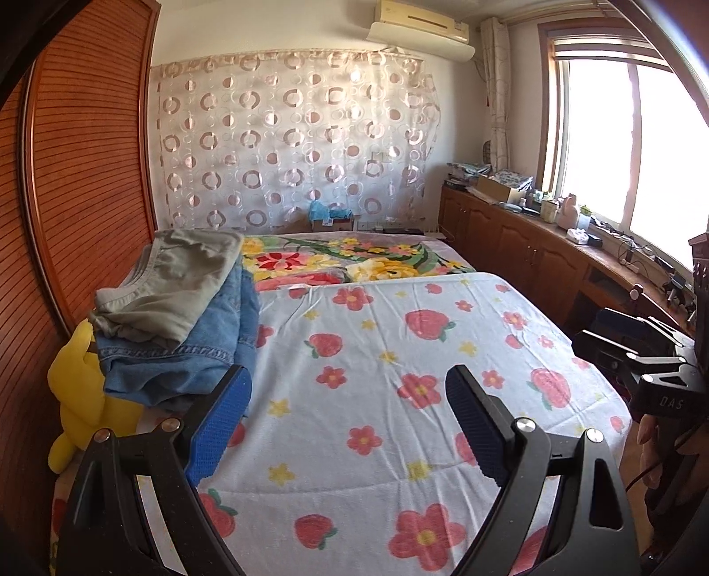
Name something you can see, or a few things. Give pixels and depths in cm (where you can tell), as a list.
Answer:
- floral blanket (354, 257): 133.7 cm
- strawberry-print sheet (399, 354): 36.7 cm
- yellow plush toy (79, 390)
- slatted wardrobe (89, 177)

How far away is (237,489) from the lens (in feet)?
0.641

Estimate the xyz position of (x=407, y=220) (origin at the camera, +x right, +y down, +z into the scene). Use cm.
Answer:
(53.5, -69.6, 235.7)

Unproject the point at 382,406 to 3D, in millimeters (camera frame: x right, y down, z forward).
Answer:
(40, 123, 295)

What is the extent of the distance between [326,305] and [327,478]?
0.290m

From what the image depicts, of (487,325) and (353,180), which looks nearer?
(487,325)

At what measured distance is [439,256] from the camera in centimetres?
143.5

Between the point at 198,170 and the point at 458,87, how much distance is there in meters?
2.359

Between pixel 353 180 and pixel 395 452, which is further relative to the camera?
pixel 353 180

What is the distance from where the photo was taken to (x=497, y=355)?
0.367m

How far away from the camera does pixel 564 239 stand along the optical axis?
1169mm

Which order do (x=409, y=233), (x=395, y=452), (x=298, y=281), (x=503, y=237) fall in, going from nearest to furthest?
1. (x=395, y=452)
2. (x=298, y=281)
3. (x=503, y=237)
4. (x=409, y=233)

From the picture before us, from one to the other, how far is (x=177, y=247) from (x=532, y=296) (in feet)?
5.977

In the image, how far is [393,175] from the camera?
2127mm

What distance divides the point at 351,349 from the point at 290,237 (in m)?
1.231

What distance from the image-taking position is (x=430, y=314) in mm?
447

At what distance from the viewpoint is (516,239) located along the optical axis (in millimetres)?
1555

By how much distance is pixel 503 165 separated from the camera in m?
1.876
